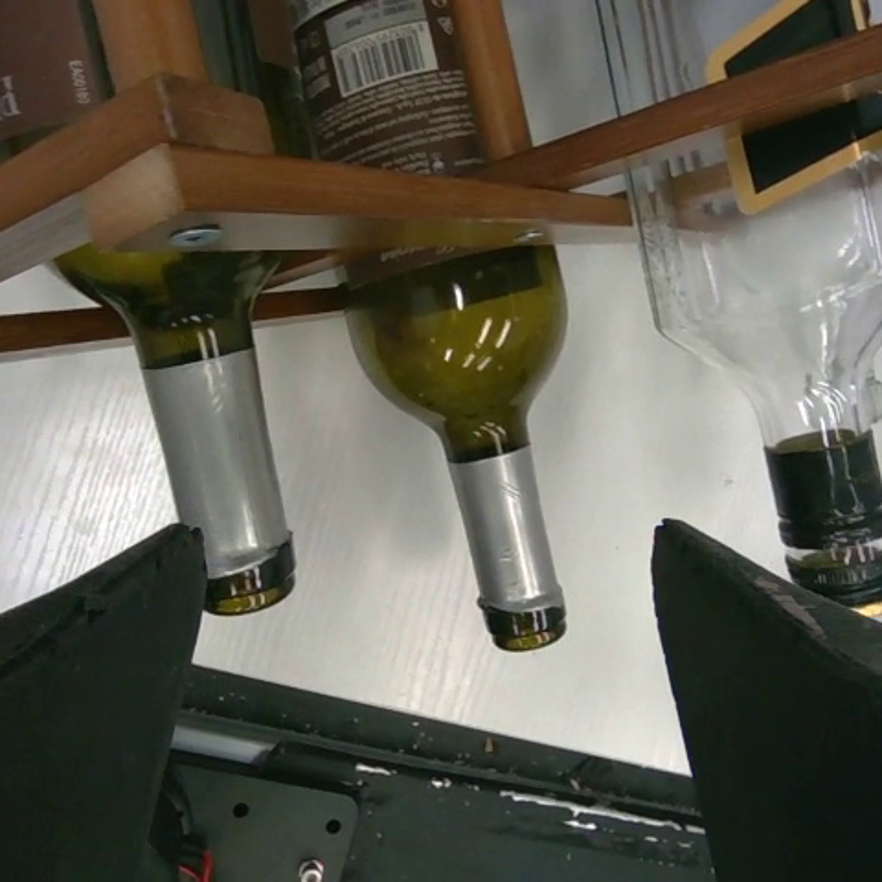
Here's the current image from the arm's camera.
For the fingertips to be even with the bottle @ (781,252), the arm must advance 3 inches.
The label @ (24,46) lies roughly 5 inches from the fingertips.
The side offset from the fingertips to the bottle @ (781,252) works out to 4 inches to the right.
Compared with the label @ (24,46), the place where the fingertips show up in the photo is lower.
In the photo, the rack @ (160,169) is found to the left of the gripper.
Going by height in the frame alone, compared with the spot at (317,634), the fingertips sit higher.
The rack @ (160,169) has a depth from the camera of 4 inches.
